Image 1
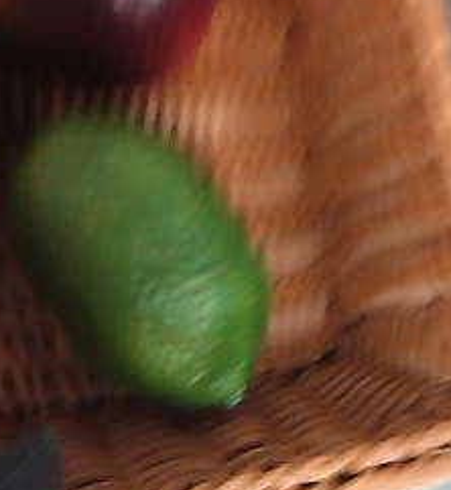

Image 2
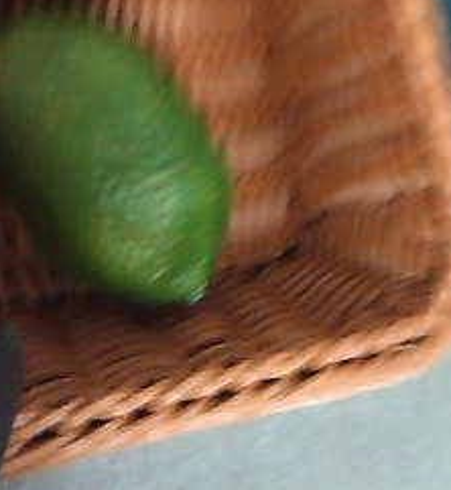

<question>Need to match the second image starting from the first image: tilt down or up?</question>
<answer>Down</answer>
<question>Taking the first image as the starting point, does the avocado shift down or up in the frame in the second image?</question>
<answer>Up</answer>
